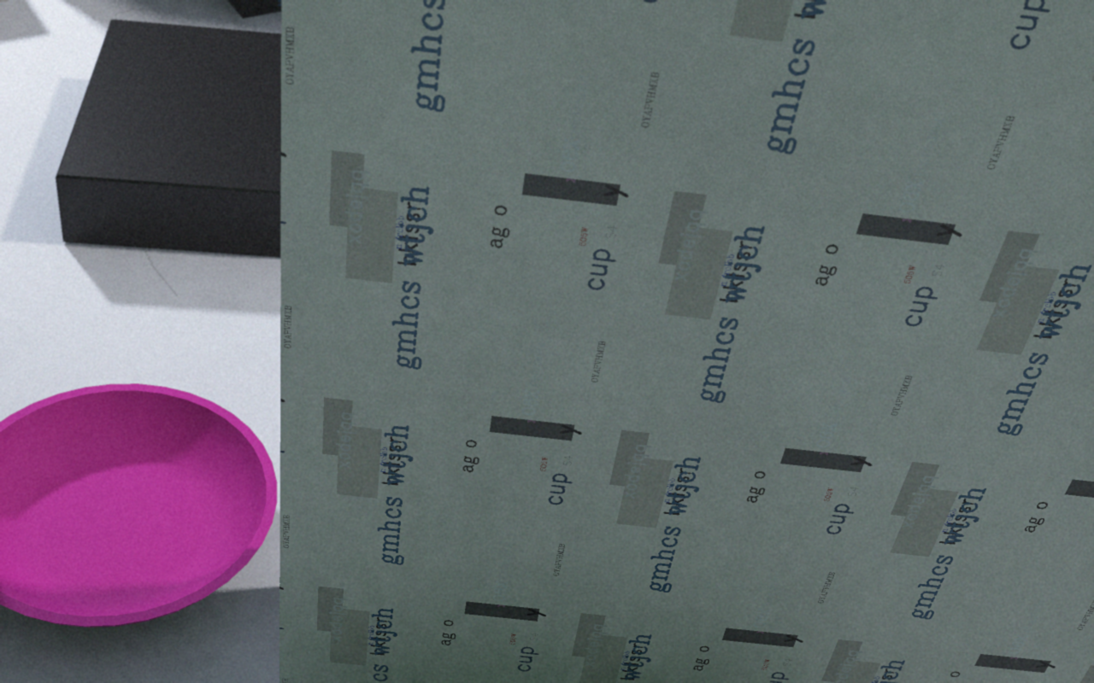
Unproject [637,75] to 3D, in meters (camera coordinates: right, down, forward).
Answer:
(0.014, -0.043, 0.238)

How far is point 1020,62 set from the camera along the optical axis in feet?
0.77

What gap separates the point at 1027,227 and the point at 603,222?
0.239 ft

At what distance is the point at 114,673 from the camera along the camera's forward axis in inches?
15.04

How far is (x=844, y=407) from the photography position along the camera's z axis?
28.6cm

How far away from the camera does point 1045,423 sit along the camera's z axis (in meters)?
0.29

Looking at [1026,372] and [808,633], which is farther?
[808,633]

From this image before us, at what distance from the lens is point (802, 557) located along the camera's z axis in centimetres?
31.5

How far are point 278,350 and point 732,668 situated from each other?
7.89 inches

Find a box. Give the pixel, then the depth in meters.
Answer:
[177,143], 0.506 meters

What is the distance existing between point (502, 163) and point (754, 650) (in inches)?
5.63

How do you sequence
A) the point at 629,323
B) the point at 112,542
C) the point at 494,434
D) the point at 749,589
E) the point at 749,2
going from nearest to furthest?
the point at 749,2 < the point at 629,323 < the point at 494,434 < the point at 749,589 < the point at 112,542

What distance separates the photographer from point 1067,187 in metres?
0.25

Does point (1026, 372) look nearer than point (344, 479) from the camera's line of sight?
Yes

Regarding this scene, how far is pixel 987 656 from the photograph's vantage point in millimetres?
336

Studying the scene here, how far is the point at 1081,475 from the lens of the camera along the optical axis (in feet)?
0.97

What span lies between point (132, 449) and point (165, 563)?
43 mm

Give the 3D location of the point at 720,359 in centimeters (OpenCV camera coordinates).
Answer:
(3.2, 0.3, 27.8)
